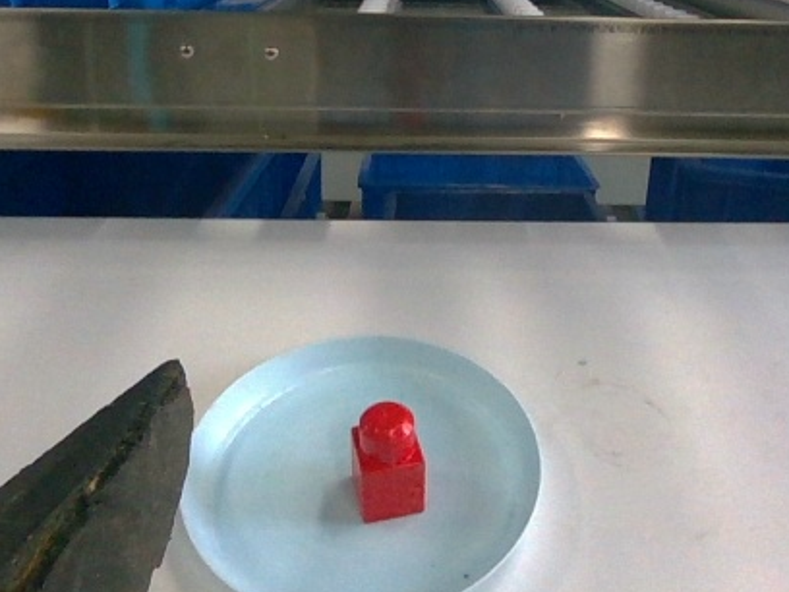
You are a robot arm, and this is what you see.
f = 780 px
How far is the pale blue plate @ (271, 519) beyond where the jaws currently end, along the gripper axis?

about 17.4 cm

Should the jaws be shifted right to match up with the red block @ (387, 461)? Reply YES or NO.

NO

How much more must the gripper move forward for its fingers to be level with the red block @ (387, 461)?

about 17.6 cm

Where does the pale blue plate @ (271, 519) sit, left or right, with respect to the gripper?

left

